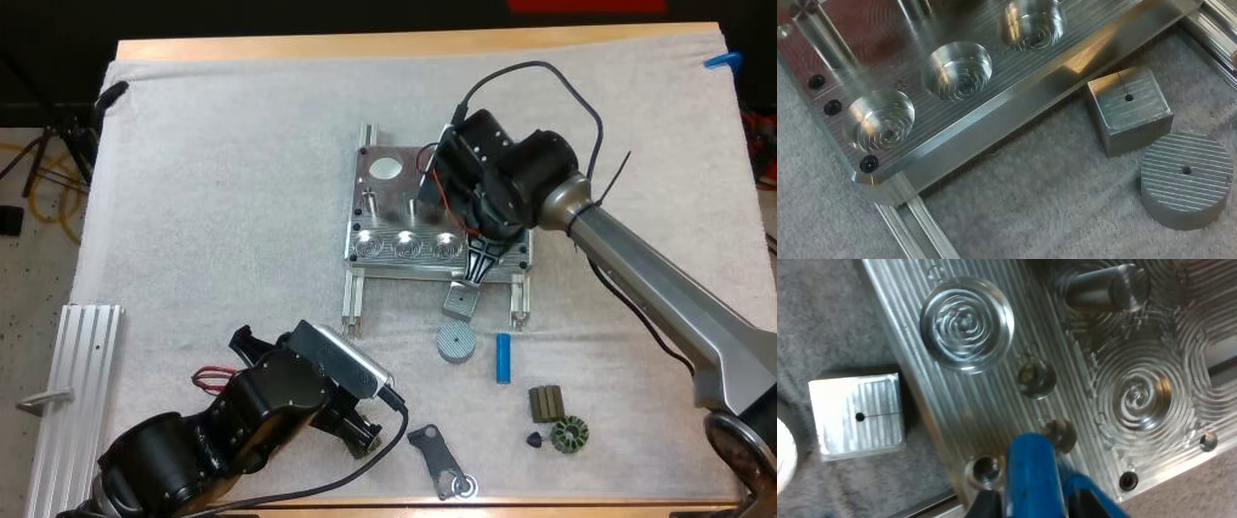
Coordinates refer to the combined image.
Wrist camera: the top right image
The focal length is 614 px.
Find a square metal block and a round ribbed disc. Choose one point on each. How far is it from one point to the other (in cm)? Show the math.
Square metal block: at (1130, 107), depth ≈ 35.7 cm
Round ribbed disc: at (1185, 178), depth ≈ 33.4 cm
Gap in the image plane ≈ 4.9 cm
Depth gap = 35.7 − 33.4 = 2.3 cm
Distance = √(gap in the image plane² + depth gap²) = √(4.9² + 2.3²) = 5.4 cm
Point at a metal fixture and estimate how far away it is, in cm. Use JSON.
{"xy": [972, 54], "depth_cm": 35.6}
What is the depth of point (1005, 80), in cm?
34.3
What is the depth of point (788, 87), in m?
0.434
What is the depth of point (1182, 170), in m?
0.339
